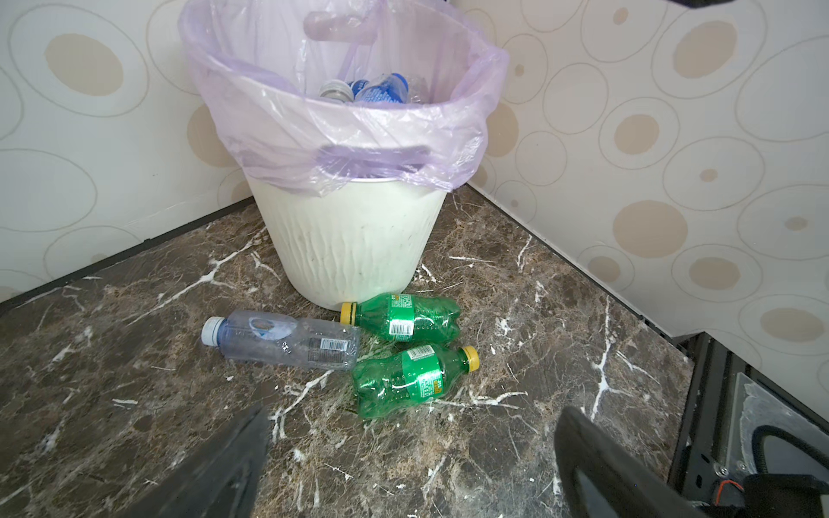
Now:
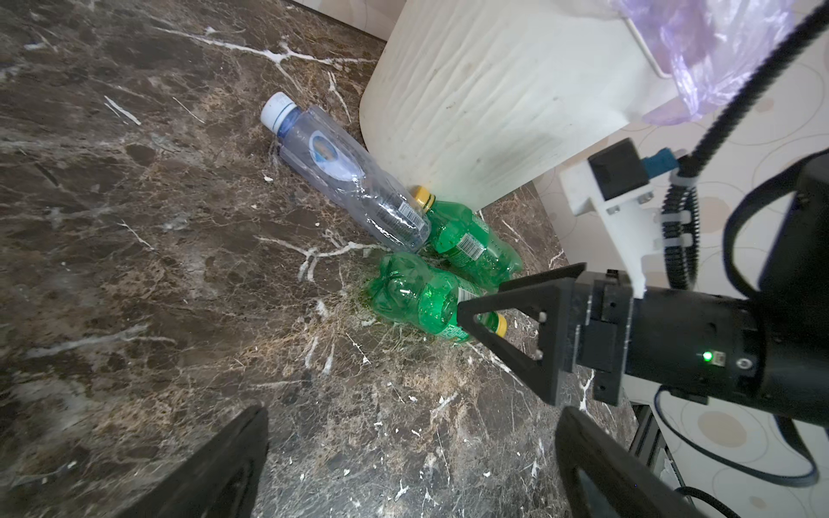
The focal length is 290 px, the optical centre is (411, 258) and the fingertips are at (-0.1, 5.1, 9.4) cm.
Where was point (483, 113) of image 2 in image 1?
[332, 253]
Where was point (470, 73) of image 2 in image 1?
[304, 240]
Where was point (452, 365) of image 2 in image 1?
[432, 433]
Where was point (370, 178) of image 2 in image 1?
[297, 328]
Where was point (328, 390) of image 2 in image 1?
out of view
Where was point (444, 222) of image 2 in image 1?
[373, 319]
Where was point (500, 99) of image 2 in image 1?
[333, 244]
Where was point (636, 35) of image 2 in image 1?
[367, 181]
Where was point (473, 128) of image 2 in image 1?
[336, 263]
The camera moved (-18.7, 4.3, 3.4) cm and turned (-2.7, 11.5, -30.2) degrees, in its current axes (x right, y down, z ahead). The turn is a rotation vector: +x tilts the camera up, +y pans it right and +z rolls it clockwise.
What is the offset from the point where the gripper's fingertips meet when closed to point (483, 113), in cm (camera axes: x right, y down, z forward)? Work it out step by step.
Same point in image 1: (332, 253)
Lens distortion: small
Without the rotation = (332, 253) rotated by (2.7, -11.5, 30.2) degrees = (286, 181)
Disparity in x = 286 - 483 = -197 px
Pixels from centre = 286 - 411 = -125 px
Depth = (focal length * move right - pixels from centre * move ahead) / disparity = (290 * (-18.7) - (-125) * 3.4) / (-197) = (-5423 - (-425)) / (-197) = -4998 / (-197) = 25.4 cm
Right of the camera: about 6.4 cm
Down from the camera: about -11.9 cm
Offset = (right, down, depth) - fingertips = (6.4, -11.9, 25.4) - (-0.1, 5.1, 9.4) = (6.5, -17.0, 16.0) cm
Between the fingers? no
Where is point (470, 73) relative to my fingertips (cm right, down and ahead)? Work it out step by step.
Same point in image 1: (304, 240)
Lens distortion: small
Without the rotation = (304, 240) rotated by (2.7, -11.5, 30.2) degrees = (264, 152)
Disparity in x = 264 - 470 = -206 px
Pixels from centre = 264 - 411 = -147 px
Depth = (focal length * move right - pixels from centre * move ahead) / disparity = (290 * (-18.7) - (-147) * 3.4) / (-206) = (-5423 - (-499.8)) / (-206) = -4923.2 / (-206) = 23.9 cm
Right of the camera: about 4.9 cm
Down from the camera: about -14.3 cm
Offset = (right, down, depth) - fingertips = (4.9, -14.3, 23.9) - (-0.1, 5.1, 9.4) = (5.0, -19.4, 14.5) cm
Between the fingers? no
